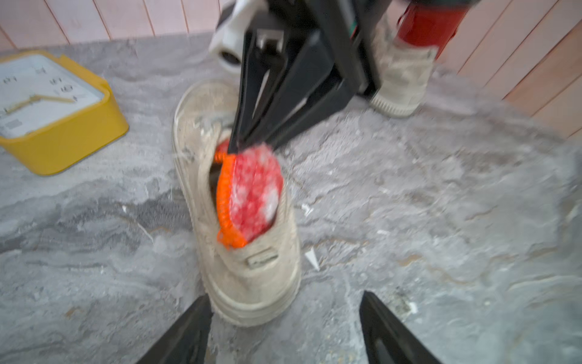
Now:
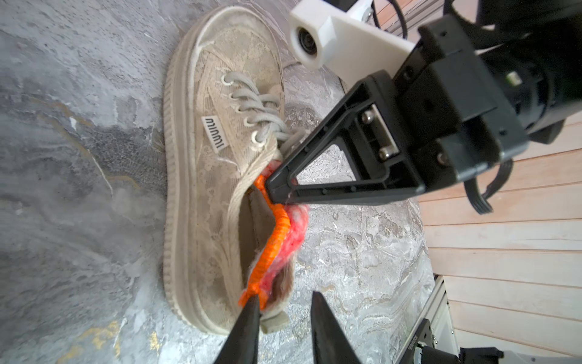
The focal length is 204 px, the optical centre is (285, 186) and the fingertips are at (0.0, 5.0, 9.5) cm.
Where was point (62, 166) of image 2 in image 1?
[121, 235]
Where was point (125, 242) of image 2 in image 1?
[167, 272]
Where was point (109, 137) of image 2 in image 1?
[145, 207]
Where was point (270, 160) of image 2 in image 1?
[221, 138]
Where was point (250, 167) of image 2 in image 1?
[205, 151]
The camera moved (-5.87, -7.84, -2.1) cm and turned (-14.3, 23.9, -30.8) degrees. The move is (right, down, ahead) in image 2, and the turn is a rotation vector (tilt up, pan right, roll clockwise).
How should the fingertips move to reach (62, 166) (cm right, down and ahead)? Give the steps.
Same point in image 1: (121, 235)
Lens distortion: small
Without the rotation = (121, 235) rotated by (14.3, -23.9, 30.8) degrees = (-108, 6)
Parallax in x = -108 - 62 = -170 px
Pixels from centre = -108 - 285 = -393 px
Depth = (focal length · move right - pixels from centre · move ahead) / parallax = (204 · (-5.87) - (-393) · (-2.1)) / (-170) = (-1197.48 - 825.3) / (-170) = -2022.78 / (-170) = 11.9 cm
Right of the camera = (x - centre x) · depth / focal length = (62 - 285) · 11.9 / 204 = -13.0 cm
Down from the camera = (y - centre y) · depth / focal length = (166 - 186) · 11.9 / 204 = -1.2 cm
From the fingertips = (right, down, depth) - fingertips = (-13.0, -1.2, 11.9) - (0.0, 5.0, 9.5) = (-13.0, -6.2, 2.4) cm
Is that point where the fingertips would close? no
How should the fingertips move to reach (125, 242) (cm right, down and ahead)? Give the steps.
Same point in image 1: (167, 272)
Lens distortion: small
Without the rotation = (167, 272) rotated by (14.3, -23.9, 30.8) degrees = (-14, 114)
Parallax in x = -14 - 125 = -139 px
Pixels from centre = -14 - 285 = -299 px
Depth = (focal length · move right - pixels from centre · move ahead) / parallax = (204 · (-5.87) - (-299) · (-2.1)) / (-139) = (-1197.48 - 627.9) / (-139) = -1825.38 / (-139) = 13.1 cm
Right of the camera ≈ -10.2 cm
Down from the camera ≈ 3.4 cm
From the fingertips = (right, down, depth) - fingertips = (-10.2, 3.4, 13.1) - (0.0, 5.0, 9.5) = (-10.2, -1.6, 3.6) cm
Is that point where the fingertips would close? no
